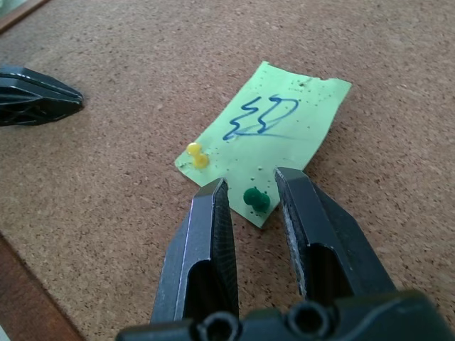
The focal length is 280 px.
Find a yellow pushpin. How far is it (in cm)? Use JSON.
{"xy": [197, 155], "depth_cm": 13.4}
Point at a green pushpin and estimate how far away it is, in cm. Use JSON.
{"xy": [256, 199], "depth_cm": 11.7}
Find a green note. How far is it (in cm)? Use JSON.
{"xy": [274, 131], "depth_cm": 13.9}
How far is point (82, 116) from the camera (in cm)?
16.4
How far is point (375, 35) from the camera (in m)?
0.17
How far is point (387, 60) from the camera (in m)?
0.16
